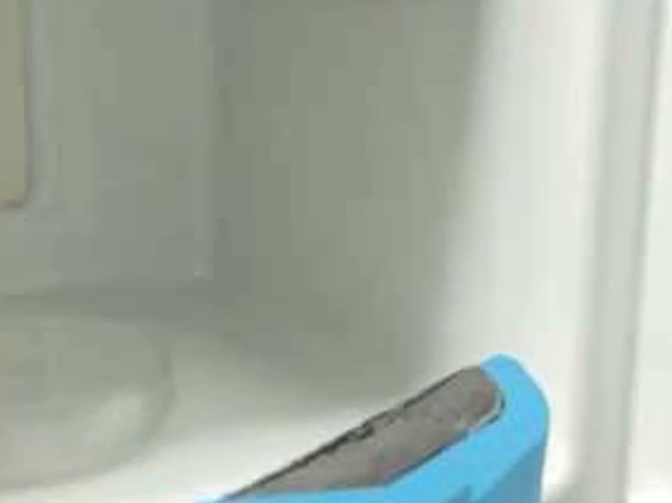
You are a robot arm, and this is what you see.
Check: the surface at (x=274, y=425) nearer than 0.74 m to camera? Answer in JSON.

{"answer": true}

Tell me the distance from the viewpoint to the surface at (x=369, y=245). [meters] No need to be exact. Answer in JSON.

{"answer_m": 0.36}

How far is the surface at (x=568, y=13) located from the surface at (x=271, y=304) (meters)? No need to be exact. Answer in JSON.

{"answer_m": 0.21}

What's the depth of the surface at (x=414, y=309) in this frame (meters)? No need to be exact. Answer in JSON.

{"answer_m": 0.34}

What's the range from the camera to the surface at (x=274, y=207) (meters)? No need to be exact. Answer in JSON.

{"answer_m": 0.43}

